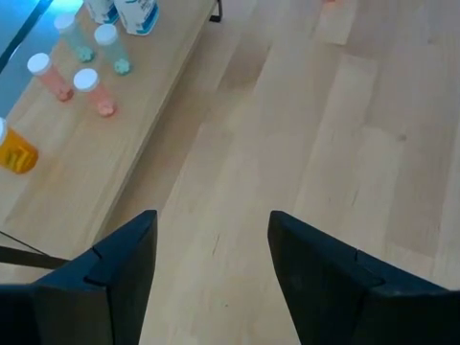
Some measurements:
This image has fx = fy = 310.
If the gripper wants to line up with the white bottle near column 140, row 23, which way should it move laterally?
Left
So the gripper's too close to the white bottle — which way should it move in the image, up or down?
Down
